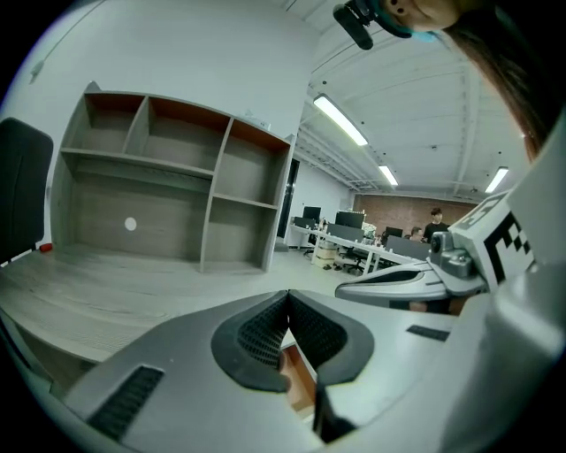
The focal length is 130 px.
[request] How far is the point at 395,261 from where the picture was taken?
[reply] 1.61 m.
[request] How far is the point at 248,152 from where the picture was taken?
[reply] 0.54 m.
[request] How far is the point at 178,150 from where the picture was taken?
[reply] 0.39 m.
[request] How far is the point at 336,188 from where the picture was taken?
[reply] 4.63 m.
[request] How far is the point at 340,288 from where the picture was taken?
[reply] 0.13 m.
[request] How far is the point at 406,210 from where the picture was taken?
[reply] 3.65 m.
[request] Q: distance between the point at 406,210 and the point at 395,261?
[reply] 3.43 m.
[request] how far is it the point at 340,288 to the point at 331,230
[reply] 2.73 m.
